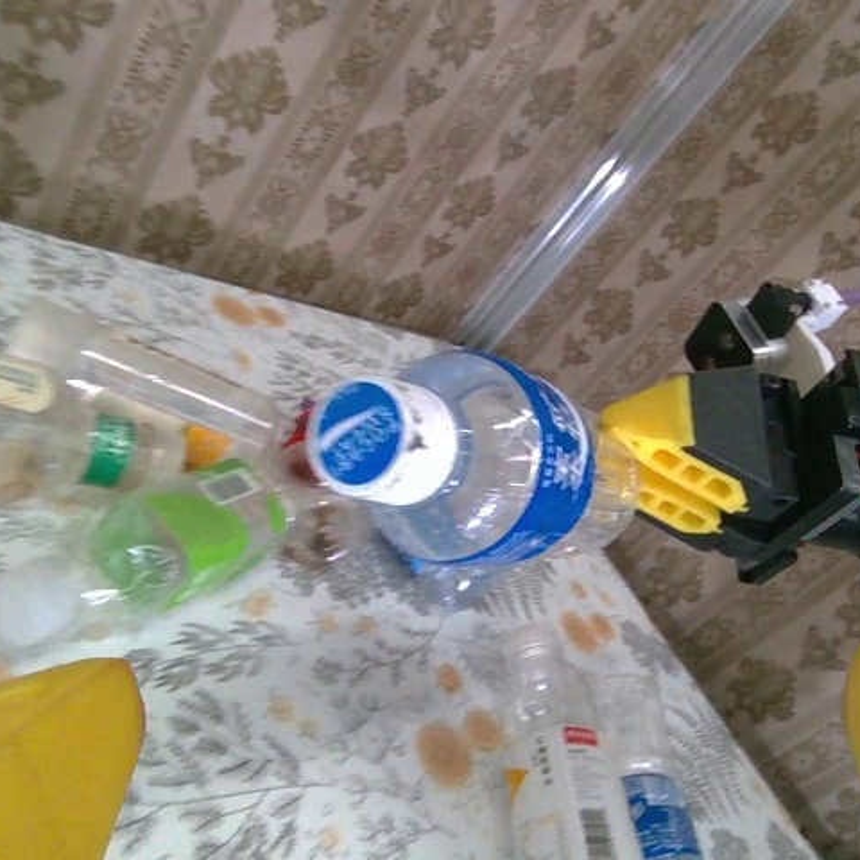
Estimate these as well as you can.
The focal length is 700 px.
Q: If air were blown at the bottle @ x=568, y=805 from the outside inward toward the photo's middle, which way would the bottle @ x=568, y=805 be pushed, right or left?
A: Left.
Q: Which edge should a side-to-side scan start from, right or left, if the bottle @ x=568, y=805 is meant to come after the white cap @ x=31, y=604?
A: Left.
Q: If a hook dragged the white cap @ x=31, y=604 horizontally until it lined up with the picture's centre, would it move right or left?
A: Right.
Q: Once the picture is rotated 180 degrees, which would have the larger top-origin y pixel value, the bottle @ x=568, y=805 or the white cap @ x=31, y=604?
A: The white cap.
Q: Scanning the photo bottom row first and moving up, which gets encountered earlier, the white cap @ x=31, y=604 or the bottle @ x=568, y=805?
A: The bottle.
